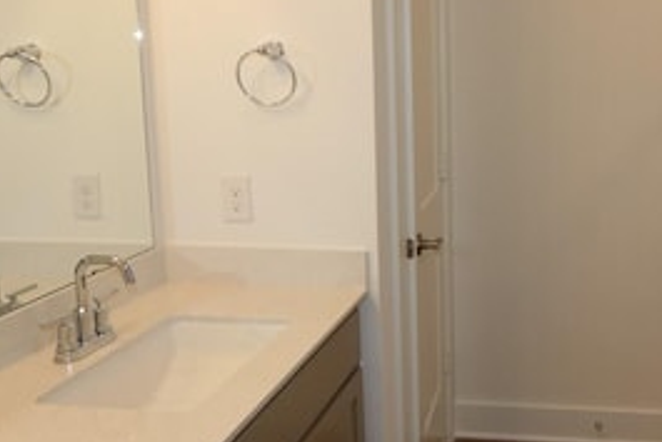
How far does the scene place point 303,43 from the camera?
1836mm

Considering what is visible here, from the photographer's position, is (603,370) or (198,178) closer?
(198,178)

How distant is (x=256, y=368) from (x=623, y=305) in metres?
1.67

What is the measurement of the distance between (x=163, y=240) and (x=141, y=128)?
0.31m

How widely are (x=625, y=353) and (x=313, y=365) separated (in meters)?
1.56

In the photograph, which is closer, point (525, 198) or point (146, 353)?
point (146, 353)

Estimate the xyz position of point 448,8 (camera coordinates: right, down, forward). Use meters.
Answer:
(0.44, -0.80, 2.56)

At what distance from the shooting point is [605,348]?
2.65 metres

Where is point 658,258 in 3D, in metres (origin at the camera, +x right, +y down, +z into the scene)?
(1.25, 0.16, 2.51)

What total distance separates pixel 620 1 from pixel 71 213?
74.0 inches

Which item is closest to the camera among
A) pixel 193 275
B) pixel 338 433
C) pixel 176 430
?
pixel 176 430

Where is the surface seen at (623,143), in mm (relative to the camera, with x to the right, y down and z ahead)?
(1101, -286, 2467)

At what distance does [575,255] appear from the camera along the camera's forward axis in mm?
2617

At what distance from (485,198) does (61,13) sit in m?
1.55

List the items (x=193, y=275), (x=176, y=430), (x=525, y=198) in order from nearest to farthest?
(x=176, y=430) → (x=193, y=275) → (x=525, y=198)

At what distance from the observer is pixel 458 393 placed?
290cm

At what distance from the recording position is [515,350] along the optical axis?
278cm

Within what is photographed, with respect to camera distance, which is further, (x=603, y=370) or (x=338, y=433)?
(x=603, y=370)

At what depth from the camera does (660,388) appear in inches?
103

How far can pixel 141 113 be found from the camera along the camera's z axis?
2.01 metres

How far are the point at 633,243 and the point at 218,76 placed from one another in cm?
162

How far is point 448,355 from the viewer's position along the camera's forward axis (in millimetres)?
2759

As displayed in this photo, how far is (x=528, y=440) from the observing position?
282cm
